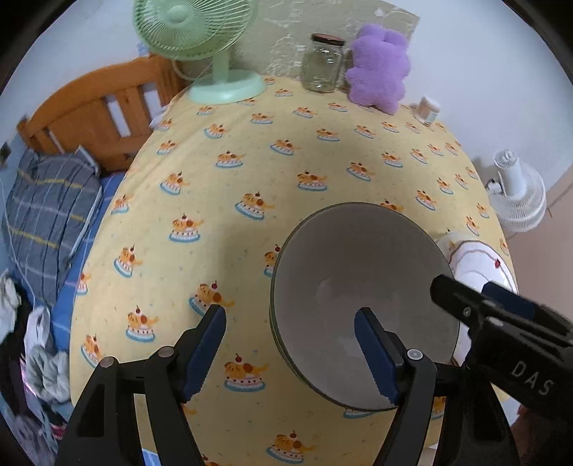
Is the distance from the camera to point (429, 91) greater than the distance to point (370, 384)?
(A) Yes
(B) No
A

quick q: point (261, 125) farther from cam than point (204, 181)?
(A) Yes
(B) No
A

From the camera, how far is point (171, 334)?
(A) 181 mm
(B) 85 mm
A

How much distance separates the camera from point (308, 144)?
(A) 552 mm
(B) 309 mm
B

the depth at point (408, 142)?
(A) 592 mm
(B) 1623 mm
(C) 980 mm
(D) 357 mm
D

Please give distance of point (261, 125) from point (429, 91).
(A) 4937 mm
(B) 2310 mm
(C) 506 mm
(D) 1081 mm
C

